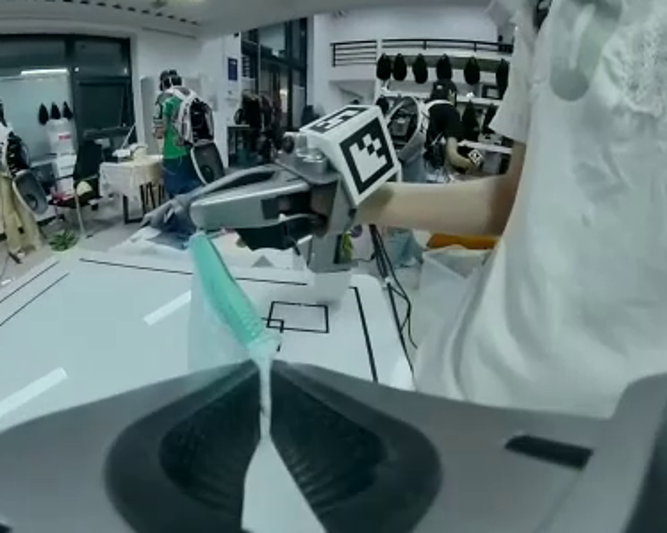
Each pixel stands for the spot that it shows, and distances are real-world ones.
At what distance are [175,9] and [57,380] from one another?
4710mm

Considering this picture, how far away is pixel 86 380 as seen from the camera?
25.0cm

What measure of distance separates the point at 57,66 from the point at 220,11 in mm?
2514

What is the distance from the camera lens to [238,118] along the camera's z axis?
4833 mm

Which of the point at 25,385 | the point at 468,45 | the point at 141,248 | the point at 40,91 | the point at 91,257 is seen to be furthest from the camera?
the point at 468,45

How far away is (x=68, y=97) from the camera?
2.020 m

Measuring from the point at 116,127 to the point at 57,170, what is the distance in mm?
1342

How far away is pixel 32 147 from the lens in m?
1.816

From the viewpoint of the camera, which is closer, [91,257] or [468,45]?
[91,257]

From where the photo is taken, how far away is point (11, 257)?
1.368 m

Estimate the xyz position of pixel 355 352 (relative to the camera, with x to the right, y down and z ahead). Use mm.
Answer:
(34, 124, 396)

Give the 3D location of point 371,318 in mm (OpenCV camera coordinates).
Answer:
(65, 87, 464)

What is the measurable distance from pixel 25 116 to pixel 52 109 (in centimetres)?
38.2

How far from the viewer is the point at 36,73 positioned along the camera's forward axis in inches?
59.14

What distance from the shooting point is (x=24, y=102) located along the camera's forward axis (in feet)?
4.953

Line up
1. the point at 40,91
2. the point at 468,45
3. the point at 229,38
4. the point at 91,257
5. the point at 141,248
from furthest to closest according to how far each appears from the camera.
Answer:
1. the point at 468,45
2. the point at 229,38
3. the point at 40,91
4. the point at 141,248
5. the point at 91,257

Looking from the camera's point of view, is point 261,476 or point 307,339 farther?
point 307,339

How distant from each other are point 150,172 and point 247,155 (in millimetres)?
3262

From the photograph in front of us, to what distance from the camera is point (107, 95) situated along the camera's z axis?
8.267 ft

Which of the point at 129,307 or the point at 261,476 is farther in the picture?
the point at 129,307

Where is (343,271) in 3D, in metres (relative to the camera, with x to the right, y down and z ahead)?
(0.017, 0.009, 0.456)

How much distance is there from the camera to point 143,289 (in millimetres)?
432

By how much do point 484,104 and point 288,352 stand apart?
2.941 m
